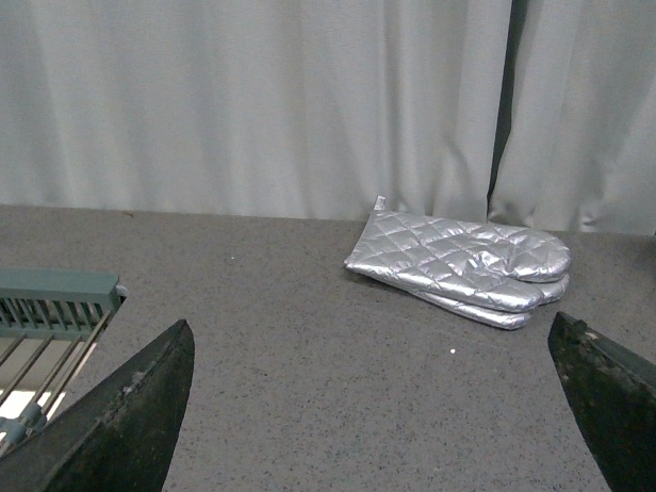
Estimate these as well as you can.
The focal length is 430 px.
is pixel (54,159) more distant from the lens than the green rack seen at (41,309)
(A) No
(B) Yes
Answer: B
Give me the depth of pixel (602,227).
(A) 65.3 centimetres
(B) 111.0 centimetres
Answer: A
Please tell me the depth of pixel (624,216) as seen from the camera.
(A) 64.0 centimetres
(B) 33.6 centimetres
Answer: A
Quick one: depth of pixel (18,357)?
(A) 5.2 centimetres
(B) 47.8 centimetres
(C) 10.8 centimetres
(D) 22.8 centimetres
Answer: B
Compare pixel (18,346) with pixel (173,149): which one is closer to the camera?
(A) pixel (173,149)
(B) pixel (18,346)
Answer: B
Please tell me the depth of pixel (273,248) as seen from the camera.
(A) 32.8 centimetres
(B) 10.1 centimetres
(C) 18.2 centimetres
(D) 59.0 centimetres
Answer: D
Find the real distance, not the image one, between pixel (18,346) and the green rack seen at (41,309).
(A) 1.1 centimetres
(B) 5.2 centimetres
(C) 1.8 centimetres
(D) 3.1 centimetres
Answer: B
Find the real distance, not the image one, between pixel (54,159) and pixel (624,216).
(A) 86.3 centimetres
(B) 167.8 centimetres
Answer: A
